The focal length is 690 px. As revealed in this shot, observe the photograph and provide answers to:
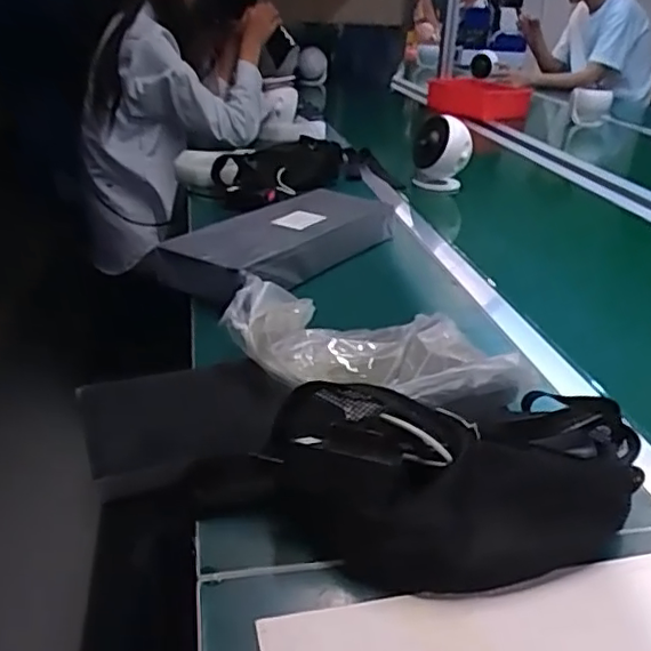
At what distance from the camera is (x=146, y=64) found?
1496mm

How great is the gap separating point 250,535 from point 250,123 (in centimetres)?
121.1

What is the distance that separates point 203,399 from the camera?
1.883 feet

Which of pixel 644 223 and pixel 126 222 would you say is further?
pixel 126 222

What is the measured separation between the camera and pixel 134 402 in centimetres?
57.7

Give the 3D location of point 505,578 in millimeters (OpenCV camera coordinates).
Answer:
(118, 166, 454)

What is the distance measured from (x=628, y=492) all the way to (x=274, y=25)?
148.9 centimetres

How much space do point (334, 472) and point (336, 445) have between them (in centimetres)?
1.9

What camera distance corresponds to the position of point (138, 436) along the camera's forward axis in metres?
0.520

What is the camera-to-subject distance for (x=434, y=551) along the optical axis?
0.454 m

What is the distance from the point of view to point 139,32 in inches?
59.22

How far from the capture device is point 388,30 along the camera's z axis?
2.652 metres

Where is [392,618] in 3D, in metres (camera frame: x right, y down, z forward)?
(0.041, 0.178, 0.421)

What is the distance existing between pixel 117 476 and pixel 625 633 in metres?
0.349

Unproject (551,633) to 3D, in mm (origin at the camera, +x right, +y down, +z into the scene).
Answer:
(135, 184, 413)

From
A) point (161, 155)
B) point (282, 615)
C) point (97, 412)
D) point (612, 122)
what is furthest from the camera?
point (612, 122)

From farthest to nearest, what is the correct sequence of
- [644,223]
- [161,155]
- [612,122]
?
[612,122] > [161,155] > [644,223]

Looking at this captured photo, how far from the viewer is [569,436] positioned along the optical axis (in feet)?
1.643

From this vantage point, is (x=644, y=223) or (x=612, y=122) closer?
(x=644, y=223)

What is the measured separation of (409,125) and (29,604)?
7.824 ft

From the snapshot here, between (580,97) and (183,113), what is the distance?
4.054ft

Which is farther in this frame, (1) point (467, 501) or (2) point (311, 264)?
(2) point (311, 264)

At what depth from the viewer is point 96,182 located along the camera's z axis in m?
1.585
